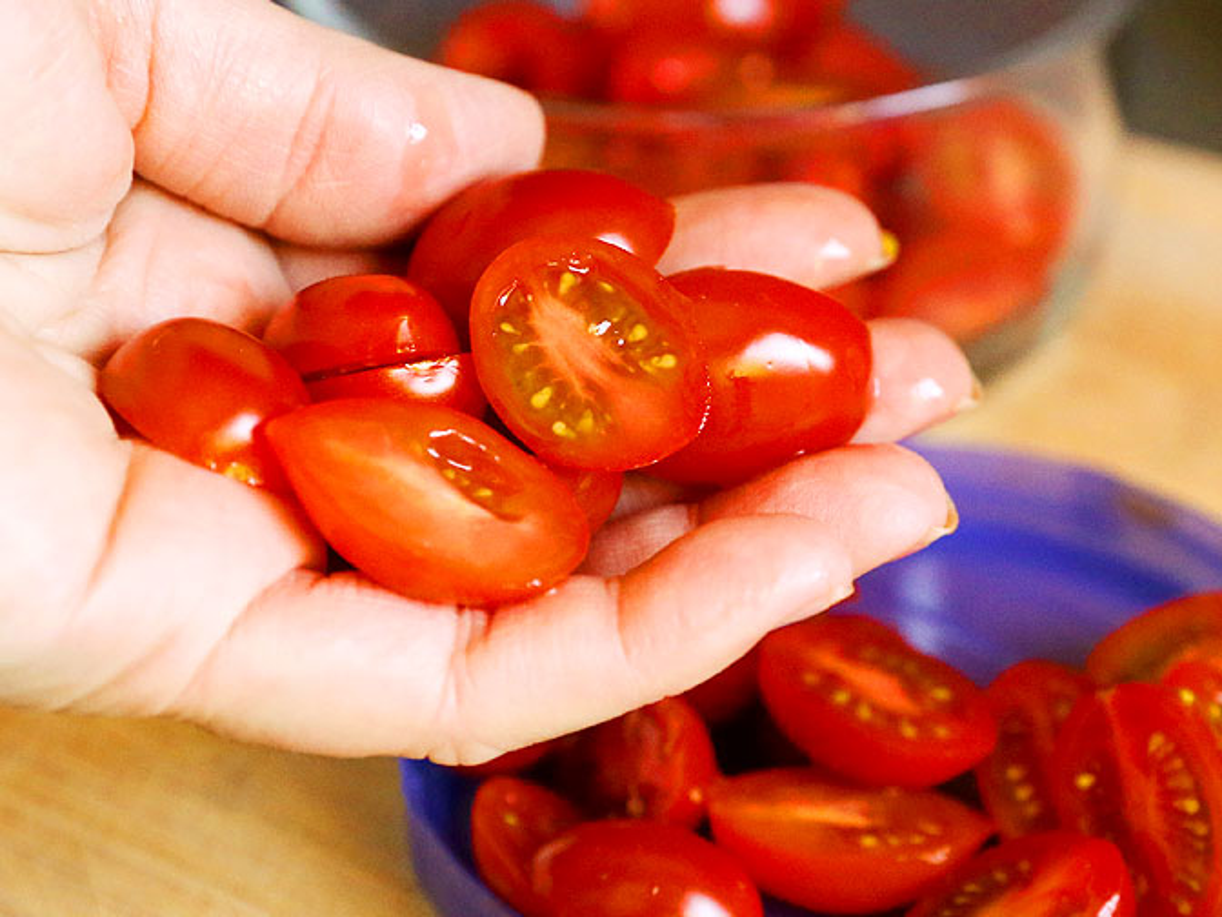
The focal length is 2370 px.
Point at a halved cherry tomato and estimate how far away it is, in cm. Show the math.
Position in the image: (431, 501)
Edges: (268, 432), (580, 559)
Apparent size = √((580 − 268)² + (559 − 432)²) = 337 px
Actual size ≈ 3.7 cm
Distance from the camera = focal length × actual size / apparent size = 2370 × 3.7 / 337 = 26.0 cm
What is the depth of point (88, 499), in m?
0.25
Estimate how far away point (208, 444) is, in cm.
26.7
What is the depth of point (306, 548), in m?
0.27
